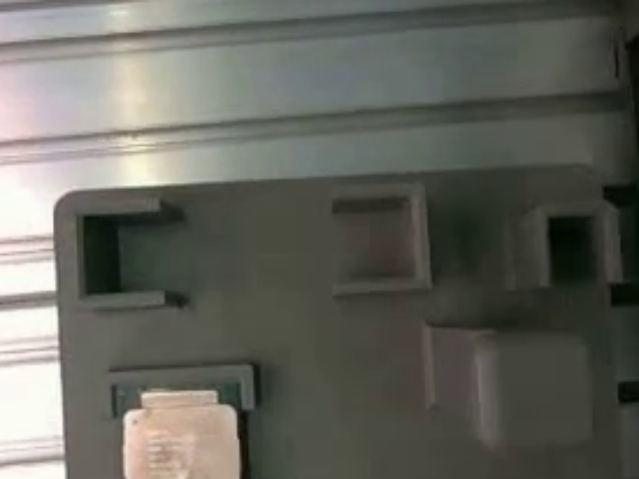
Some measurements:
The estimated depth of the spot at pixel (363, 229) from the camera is 0.362 meters.
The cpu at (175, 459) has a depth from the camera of 0.340 meters.
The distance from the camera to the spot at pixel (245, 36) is 0.374 meters.
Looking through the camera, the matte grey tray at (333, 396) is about 0.358 meters away.
